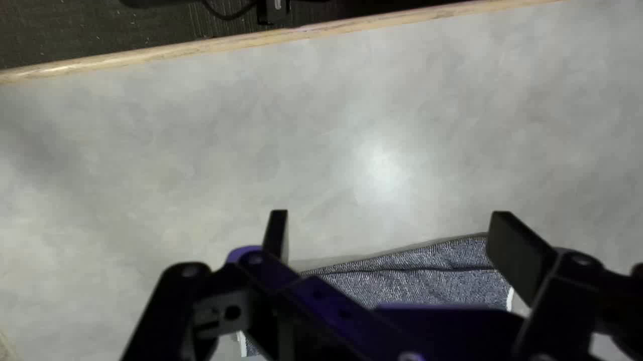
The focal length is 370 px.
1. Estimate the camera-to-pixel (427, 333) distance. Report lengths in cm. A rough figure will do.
roughly 9 cm
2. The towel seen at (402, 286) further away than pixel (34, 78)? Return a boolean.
true
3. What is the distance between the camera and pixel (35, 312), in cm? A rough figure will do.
roughly 50 cm
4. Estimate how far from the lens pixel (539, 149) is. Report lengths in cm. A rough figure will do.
roughly 52 cm
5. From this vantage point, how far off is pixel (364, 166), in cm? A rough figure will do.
roughly 48 cm
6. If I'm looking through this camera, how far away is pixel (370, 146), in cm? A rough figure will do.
roughly 47 cm
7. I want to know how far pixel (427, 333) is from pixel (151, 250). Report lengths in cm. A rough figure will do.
roughly 48 cm
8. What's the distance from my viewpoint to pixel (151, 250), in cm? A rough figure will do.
roughly 49 cm
